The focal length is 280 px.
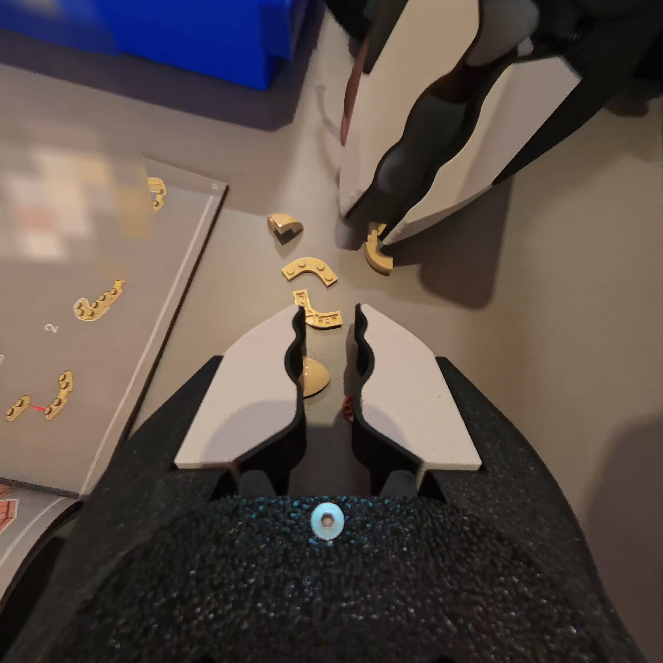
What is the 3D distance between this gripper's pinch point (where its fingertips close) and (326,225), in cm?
6.2

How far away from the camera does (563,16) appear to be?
95mm

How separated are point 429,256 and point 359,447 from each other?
0.14 m

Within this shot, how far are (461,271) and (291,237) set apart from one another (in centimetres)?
10.8

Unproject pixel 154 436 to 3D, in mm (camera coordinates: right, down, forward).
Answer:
(-43, 25, 67)

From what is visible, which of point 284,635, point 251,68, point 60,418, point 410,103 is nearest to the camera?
point 284,635

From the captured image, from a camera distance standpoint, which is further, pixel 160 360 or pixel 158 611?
pixel 160 360

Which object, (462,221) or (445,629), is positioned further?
(462,221)

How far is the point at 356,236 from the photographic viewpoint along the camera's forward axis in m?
0.17

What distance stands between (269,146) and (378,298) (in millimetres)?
121

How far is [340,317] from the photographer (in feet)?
0.52

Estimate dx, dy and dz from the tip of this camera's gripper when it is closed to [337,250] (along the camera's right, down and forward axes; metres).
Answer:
(0.004, -0.039, 0.028)

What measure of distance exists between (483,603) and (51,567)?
0.18 meters

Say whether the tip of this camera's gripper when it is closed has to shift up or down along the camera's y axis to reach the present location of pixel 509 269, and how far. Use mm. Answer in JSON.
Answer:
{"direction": "up", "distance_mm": 29}

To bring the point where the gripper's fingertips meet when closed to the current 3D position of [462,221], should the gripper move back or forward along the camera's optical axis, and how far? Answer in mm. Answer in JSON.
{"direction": "forward", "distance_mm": 40}

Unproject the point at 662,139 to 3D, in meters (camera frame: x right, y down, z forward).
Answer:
(0.255, -0.148, 0.214)

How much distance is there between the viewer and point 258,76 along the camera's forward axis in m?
0.17

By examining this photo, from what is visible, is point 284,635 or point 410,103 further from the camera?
point 410,103

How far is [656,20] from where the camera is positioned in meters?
0.09

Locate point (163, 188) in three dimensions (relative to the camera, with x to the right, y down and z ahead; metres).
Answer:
(-0.099, -0.084, 0.163)

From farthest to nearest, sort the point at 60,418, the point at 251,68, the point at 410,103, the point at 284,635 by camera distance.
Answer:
the point at 251,68 → the point at 60,418 → the point at 410,103 → the point at 284,635

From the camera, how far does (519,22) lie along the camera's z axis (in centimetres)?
10.8

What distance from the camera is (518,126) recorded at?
0.11 metres

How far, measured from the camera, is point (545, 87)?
4.15 inches

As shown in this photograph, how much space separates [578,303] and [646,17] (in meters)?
0.14

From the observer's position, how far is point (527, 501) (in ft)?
0.18
